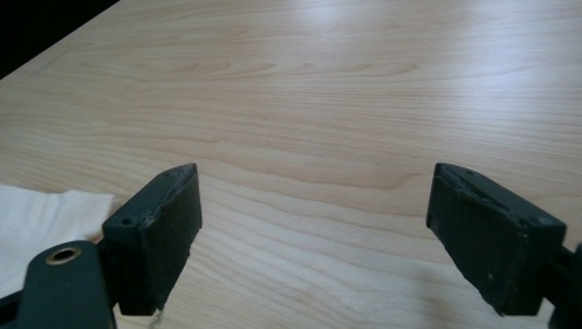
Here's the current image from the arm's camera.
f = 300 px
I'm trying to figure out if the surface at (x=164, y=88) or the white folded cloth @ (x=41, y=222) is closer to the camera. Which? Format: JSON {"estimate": "white folded cloth @ (x=41, y=222)"}
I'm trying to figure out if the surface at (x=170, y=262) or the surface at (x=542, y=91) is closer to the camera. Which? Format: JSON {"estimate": "surface at (x=170, y=262)"}
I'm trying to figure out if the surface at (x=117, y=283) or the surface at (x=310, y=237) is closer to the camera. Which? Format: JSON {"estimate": "surface at (x=117, y=283)"}
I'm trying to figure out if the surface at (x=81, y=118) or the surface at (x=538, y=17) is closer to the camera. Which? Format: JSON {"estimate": "surface at (x=538, y=17)"}
